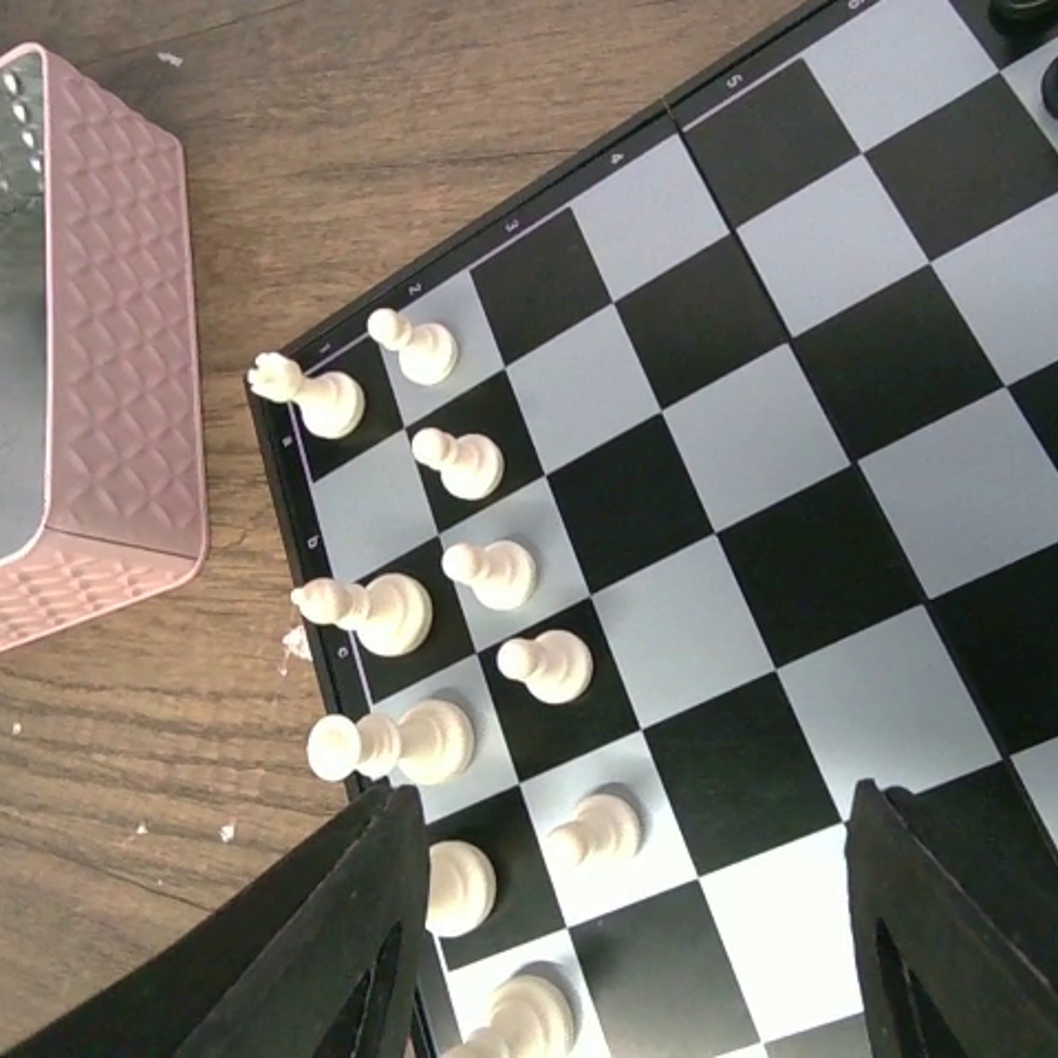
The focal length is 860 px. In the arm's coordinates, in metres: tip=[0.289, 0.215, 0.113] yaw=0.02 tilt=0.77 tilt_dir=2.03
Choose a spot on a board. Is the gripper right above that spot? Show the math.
Board: at (891, 441)
Spot straight below the gripper: (793, 798)
Offset right in the picture ~ 0.023 m
Offset up in the picture ~ 0.070 m
Picture right, in the arm's axes = (cos(yaw), sin(yaw)) = (cos(0.02), sin(0.02)) = (1.000, 0.020)
Picture up, in the arm's axes = (-sin(yaw), cos(yaw)) = (-0.020, 1.000)
Move = offset right * picture right + offset up * picture up = 0.023 * (1.000, 0.020) + 0.070 * (-0.020, 1.000) = (0.022, 0.070) m
Goal = tip + move = (0.289, 0.215) + (0.022, 0.070) = (0.311, 0.285) m
Distance to move = sqrt(0.022**2 + 0.070**2) = 0.073 m
Lined up (within 0.02 m)? 0.073 >= 0.02, so no
